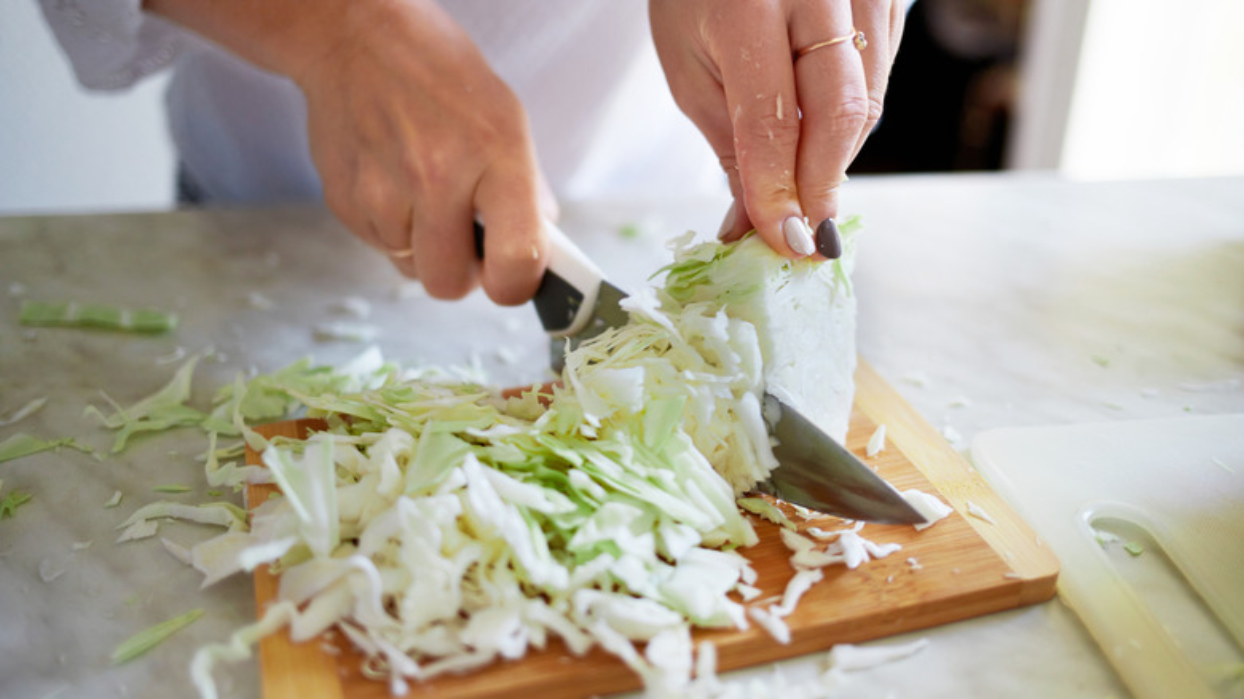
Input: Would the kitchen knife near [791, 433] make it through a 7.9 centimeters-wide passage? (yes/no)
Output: Yes.
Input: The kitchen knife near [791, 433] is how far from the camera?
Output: Somewhere near 57.8 centimeters.
